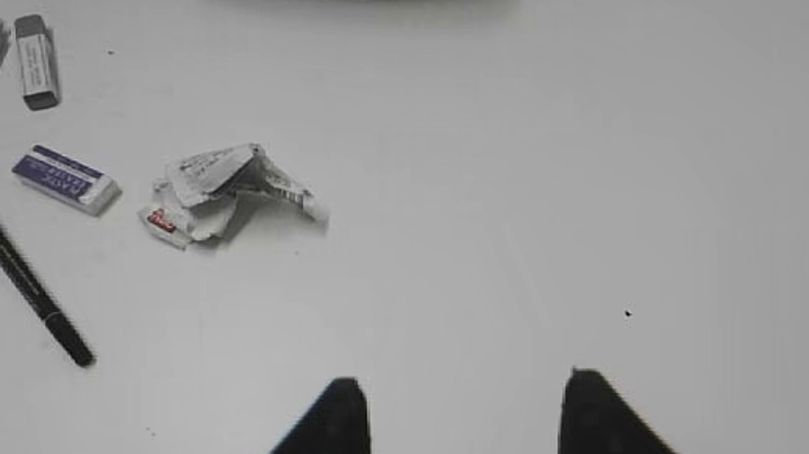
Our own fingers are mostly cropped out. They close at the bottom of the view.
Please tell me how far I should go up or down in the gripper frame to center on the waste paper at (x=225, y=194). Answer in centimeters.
down by 4.4

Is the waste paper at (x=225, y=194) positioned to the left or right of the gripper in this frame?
left

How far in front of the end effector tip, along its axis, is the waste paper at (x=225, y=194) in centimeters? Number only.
25.5

